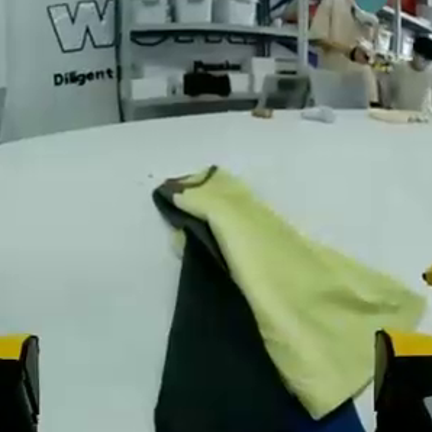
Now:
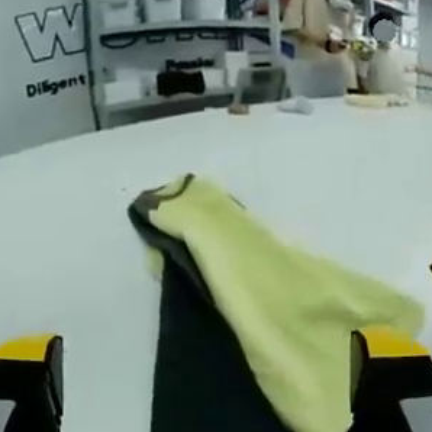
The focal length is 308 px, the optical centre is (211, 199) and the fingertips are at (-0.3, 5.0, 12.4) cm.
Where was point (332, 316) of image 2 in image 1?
[341, 301]
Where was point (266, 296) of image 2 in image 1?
[281, 278]
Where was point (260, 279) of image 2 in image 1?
[276, 263]
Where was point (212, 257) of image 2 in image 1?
[233, 240]
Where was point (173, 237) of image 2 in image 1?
[197, 218]
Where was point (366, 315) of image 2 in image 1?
[372, 303]
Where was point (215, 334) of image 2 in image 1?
[229, 302]
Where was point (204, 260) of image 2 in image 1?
[225, 242]
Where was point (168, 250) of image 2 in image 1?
[192, 228]
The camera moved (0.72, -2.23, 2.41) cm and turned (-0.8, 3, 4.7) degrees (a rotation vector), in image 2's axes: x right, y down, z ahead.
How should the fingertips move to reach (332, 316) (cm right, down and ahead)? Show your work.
In image 1: (341, 301)
Lens distortion: too large to triangulate
Estimated depth ≈ 24.1 cm
Right of the camera ≈ 10.6 cm
Down from the camera ≈ 10.3 cm
From the fingertips = (right, down, depth) − fingertips = (10.6, 10.3, 24.1) − (-0.3, 5.0, 12.4) = (10.9, 5.3, 11.7) cm
Would closing now pinch that exact spot? no
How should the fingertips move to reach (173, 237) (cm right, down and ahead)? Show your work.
In image 1: (197, 218)
Lens distortion: small
Without the rotation = (197, 218) rotated by (0.8, -3, -4.7) degrees = (182, 215)
Shift in y = 215 − 237 = -22 px
Pixels from centre = 215 − 199 = 16 px
Depth = (focal length × move down − pixels from centre × move ahead) ÷ shift = (308 × (-2.23) − 16 × 2.41) ÷ (-22) = (-686.84 − 38.56) ÷ (-22) = -725.4 ÷ (-22) = 33.0 cm
Right of the camera = (x − centre x) × depth ÷ focal length = (173 − 211) × 33.0 ÷ 308 = -4.1 cm
Down from the camera = (y − centre y) × depth ÷ focal length = (237 − 199) × 33.0 ÷ 308 = 4.1 cm
From the fingertips = (right, down, depth) − fingertips = (-4.1, 4.1, 33.0) − (-0.3, 5.0, 12.4) = (-3.8, -0.9, 20.6) cm
Would closing now pinch that exact spot? no
